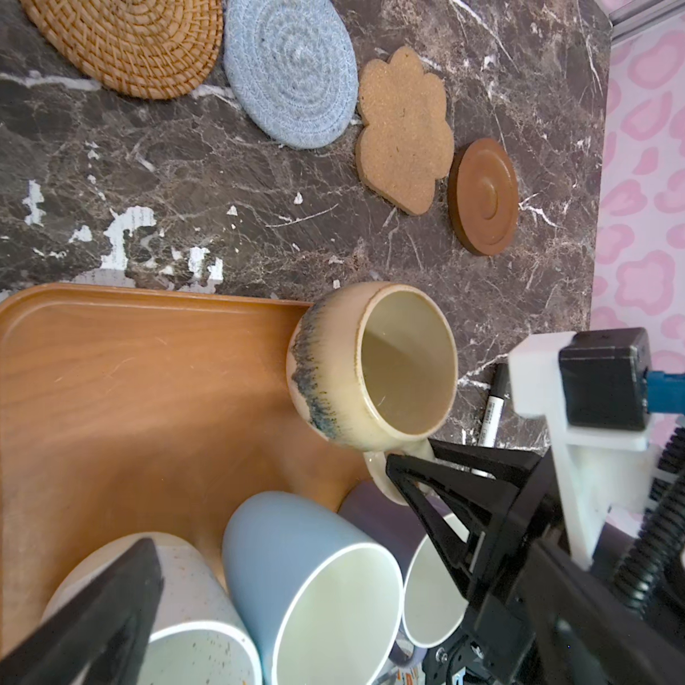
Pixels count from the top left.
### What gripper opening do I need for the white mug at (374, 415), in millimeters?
Maybe 103 mm.

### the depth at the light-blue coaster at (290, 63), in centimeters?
The camera is 26.6 cm from the light-blue coaster at (290, 63).

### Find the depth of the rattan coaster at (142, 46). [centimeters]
Its depth is about 21.5 cm.

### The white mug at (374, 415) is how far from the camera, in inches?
The depth is 7.8 in.

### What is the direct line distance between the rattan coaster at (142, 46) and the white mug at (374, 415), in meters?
I'd say 0.231 m.

